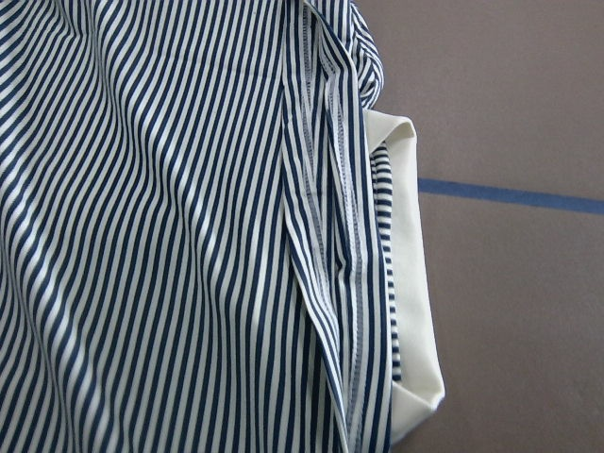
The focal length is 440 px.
Prompt: what depth is the spot at (243,217) at
A) 536 millimetres
B) 245 millimetres
C) 2566 millimetres
D) 1173 millimetres
Response: B

Prompt: How far does the spot at (219,311) lie from the point of view of this shot?
A) 48 millimetres
B) 23 millimetres
C) 222 millimetres
D) 103 millimetres
Response: C

Prompt: What's the depth of the spot at (143,234) in this frame?
A) 419 millimetres
B) 241 millimetres
Response: B

Prompt: How far are the spot at (363,305) and the spot at (74,405) from each other?
A) 146 millimetres
B) 219 millimetres
Response: A

